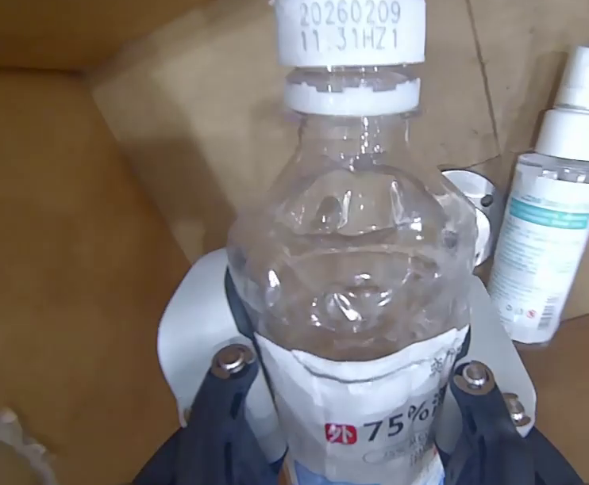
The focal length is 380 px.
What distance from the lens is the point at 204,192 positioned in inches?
8.40

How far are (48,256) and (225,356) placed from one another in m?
0.093

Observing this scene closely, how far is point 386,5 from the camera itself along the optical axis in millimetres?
72

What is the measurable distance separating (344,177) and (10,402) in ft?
0.374

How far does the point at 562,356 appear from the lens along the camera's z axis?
0.179 metres

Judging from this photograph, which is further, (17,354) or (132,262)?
(132,262)

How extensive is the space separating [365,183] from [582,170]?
0.411ft

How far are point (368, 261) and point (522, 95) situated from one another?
150 millimetres

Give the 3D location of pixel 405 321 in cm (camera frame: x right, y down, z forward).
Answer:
(2.3, 1.6, 7.6)

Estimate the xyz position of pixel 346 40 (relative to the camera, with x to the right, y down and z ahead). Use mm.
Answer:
(10, -38, 74)

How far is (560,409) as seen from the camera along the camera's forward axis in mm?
154

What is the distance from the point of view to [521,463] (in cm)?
6.1

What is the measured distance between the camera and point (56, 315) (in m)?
0.140

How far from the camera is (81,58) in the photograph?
0.607 feet

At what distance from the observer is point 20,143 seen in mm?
157

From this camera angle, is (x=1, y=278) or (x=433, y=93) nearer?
(x=1, y=278)

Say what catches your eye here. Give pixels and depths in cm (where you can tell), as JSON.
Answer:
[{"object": "clear water bottle", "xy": [341, 236]}, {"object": "small spray bottle", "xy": [556, 211], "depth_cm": 15.1}]

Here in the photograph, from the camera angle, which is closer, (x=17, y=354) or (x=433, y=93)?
(x=17, y=354)
